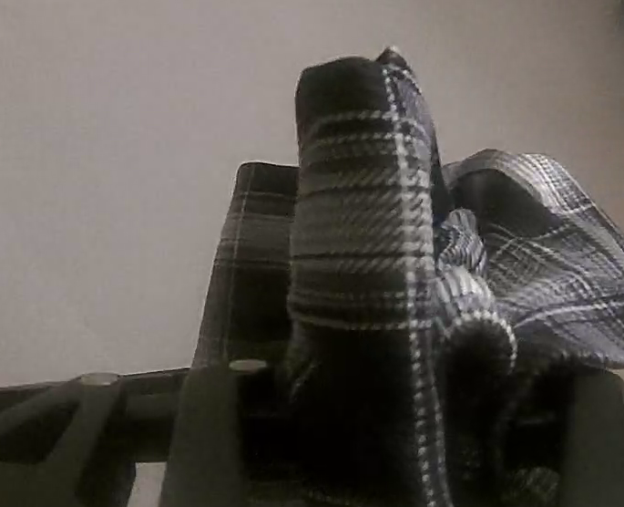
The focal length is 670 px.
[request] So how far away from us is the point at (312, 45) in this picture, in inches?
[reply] It's roughly 41.0 inches from the lens.
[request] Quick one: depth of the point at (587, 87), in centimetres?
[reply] Looks like 110.4 centimetres.
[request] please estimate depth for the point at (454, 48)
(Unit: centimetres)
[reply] The point at (454, 48) sits about 107.4 centimetres away.
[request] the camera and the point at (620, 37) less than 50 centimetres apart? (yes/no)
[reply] no
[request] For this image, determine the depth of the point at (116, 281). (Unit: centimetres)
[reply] Roughly 102.2 centimetres.
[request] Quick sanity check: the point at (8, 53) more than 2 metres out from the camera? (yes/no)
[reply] no
